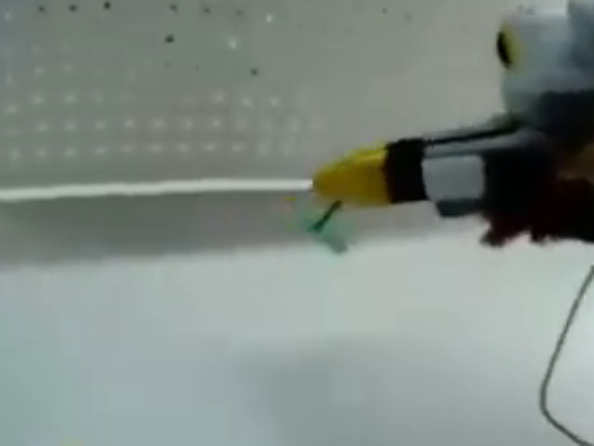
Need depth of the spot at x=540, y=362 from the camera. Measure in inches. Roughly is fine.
15 in.
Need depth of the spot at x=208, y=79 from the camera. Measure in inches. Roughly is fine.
14 in.
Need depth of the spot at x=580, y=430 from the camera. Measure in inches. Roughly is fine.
12 in.
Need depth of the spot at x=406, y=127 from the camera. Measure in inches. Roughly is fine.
18 in.
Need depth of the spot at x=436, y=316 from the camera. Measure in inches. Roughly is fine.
15 in.
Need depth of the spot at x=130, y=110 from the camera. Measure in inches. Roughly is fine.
14 in.
